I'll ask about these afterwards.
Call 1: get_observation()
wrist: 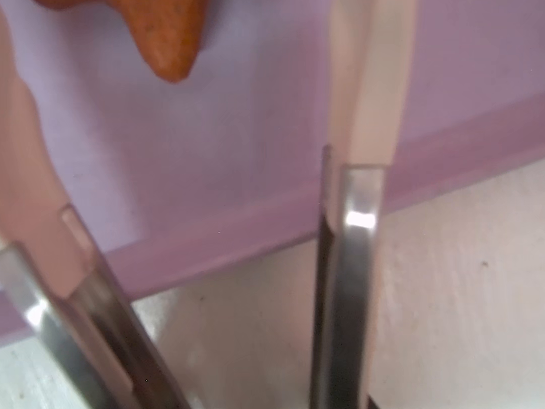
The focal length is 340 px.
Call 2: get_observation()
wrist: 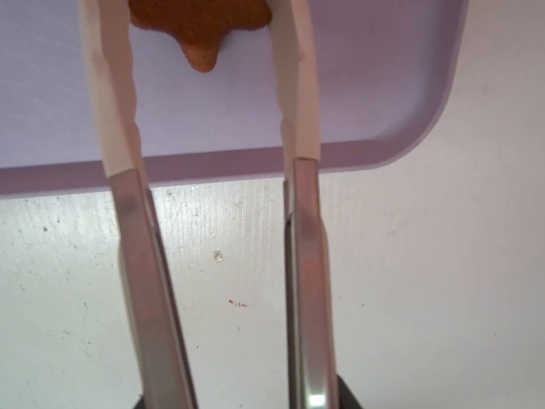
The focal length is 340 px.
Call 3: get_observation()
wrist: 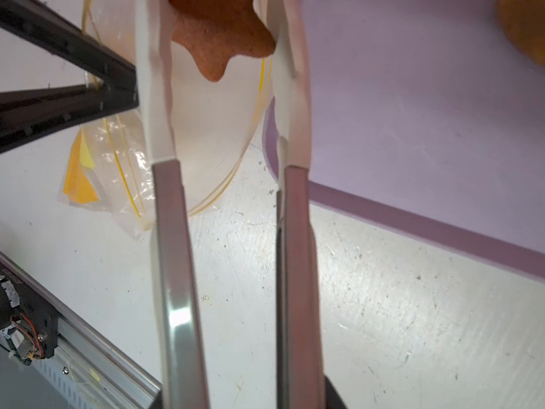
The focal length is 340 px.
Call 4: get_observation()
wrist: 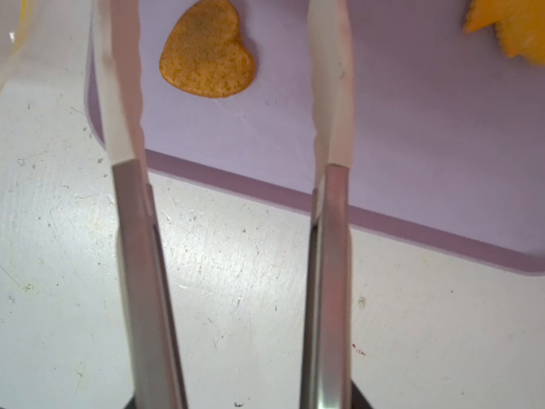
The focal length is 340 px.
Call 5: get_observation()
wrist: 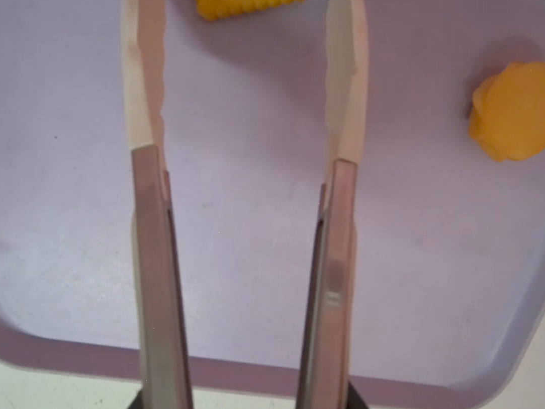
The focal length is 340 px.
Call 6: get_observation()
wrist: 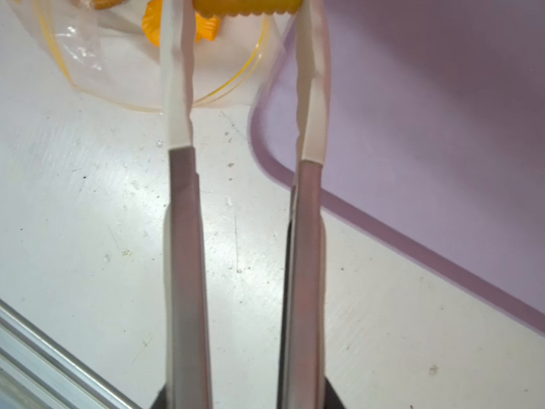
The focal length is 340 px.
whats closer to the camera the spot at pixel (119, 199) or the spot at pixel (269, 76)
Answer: The spot at pixel (269, 76), by the look of it.
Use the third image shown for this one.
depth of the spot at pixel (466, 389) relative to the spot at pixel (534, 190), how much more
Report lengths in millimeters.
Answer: Close to 33 millimeters.
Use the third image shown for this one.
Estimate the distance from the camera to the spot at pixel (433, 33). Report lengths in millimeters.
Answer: The depth is 180 millimeters.
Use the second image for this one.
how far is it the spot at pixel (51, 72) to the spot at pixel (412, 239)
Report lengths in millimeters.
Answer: Straight line: 207 millimeters.
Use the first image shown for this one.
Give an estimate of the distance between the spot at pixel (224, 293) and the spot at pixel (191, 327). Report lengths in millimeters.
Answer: I get 14 millimeters.
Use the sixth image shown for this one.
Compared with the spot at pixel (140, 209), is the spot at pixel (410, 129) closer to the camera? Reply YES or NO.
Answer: YES.
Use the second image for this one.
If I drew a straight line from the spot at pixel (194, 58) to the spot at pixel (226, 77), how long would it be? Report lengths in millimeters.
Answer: Estimated: 26 millimeters.
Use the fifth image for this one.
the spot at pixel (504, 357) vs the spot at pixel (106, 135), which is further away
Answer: The spot at pixel (504, 357) is further.
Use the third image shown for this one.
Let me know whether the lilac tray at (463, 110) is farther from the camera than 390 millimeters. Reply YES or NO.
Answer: NO.
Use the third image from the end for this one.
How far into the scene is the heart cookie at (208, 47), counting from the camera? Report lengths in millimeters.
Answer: Roughly 190 millimeters.
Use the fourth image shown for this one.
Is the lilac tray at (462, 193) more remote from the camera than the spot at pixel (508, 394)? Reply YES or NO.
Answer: NO.
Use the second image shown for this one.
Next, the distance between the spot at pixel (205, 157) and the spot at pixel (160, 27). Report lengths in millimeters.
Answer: I get 60 millimeters.
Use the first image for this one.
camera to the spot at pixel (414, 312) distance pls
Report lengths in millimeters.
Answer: About 99 millimeters.
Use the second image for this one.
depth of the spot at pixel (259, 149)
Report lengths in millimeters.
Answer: Somewhere near 169 millimeters.
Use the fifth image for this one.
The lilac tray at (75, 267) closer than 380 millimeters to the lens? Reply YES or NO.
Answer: YES.
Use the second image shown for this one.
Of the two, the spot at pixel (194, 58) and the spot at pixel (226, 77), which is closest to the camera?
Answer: The spot at pixel (194, 58) is closer to the camera.
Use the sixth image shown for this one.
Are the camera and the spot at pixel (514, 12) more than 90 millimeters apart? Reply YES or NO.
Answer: YES.
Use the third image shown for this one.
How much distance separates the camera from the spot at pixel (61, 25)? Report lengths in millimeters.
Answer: It's about 123 millimeters away.
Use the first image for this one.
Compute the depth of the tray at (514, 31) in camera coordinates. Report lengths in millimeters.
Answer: Around 83 millimeters.
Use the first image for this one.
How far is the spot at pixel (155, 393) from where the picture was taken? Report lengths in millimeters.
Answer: I'd estimate 64 millimeters.
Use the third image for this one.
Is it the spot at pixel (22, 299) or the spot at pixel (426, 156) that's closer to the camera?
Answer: Pretty sure it's the spot at pixel (426, 156).
